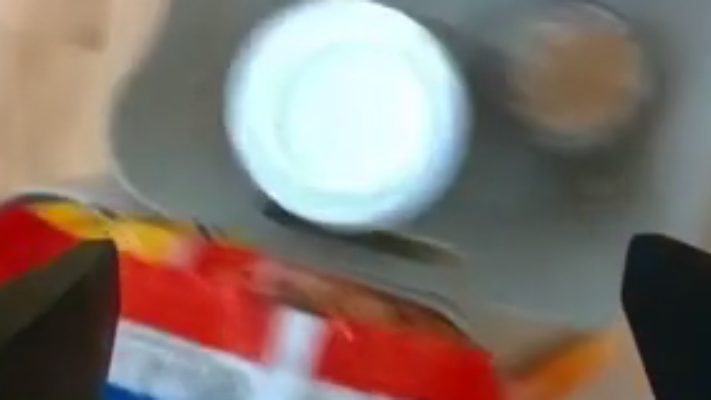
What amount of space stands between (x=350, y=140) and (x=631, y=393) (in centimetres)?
17.2

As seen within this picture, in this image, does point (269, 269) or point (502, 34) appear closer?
point (269, 269)

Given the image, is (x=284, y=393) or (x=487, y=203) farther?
(x=487, y=203)

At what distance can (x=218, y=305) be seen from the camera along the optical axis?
15.9 cm

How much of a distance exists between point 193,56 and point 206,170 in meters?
0.038

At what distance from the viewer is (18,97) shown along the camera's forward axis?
0.895ft

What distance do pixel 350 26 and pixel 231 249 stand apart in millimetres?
53

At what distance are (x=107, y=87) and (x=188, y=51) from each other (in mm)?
33

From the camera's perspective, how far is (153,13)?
0.262 meters

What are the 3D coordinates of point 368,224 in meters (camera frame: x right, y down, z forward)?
(0.002, 0.004, 0.161)

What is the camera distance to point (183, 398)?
0.525 ft

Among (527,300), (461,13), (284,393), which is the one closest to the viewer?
(284,393)

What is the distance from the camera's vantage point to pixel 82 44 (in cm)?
26.7

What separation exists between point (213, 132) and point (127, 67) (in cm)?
3.7

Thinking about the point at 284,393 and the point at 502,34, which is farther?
the point at 502,34

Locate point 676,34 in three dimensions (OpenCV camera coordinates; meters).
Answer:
(0.098, -0.051, 0.255)

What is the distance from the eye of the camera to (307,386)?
0.157 m

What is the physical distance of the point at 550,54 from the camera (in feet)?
0.669

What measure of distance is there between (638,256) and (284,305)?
0.238 feet

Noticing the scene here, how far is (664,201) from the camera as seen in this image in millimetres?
267

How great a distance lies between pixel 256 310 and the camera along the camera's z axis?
158 millimetres

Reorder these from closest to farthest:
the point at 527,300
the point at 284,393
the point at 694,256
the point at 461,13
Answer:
the point at 694,256 → the point at 284,393 → the point at 461,13 → the point at 527,300

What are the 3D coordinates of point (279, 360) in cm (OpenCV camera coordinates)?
(-1.5, 3.0, 15.7)
